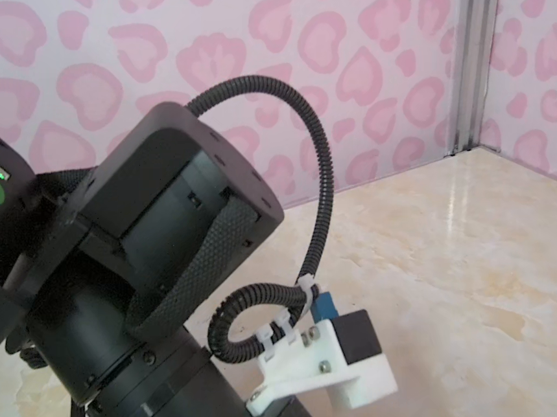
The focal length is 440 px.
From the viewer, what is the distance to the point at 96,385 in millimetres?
176

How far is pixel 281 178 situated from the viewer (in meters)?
0.641

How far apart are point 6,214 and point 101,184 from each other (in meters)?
0.039

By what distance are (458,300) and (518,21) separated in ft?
1.315

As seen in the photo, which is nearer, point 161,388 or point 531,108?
point 161,388

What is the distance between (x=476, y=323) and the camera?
1.215 ft

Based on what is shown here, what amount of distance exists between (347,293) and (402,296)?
0.166 feet

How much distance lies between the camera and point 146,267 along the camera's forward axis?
16.7cm

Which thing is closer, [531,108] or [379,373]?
[379,373]

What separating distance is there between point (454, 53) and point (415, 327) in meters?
0.446

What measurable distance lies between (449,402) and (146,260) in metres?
0.250

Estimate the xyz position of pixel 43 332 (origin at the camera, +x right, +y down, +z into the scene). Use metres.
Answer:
(-0.101, 0.050, 0.181)

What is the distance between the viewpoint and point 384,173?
706mm

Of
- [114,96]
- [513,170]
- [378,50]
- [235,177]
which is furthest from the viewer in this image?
[378,50]

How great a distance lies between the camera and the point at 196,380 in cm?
18.6

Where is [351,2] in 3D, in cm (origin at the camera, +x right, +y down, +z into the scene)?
(9.4, -25.1, 57.7)

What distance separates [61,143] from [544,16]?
0.610 meters

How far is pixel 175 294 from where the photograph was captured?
0.544ft

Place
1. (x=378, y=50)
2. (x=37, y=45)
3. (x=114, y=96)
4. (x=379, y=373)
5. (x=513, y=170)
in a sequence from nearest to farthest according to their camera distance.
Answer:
(x=379, y=373)
(x=37, y=45)
(x=114, y=96)
(x=513, y=170)
(x=378, y=50)

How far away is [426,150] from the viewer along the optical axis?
28.26 inches

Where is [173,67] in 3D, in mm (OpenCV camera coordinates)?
(-128, -159, 527)

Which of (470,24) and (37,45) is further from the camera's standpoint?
(470,24)

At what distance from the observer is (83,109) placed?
0.507 m
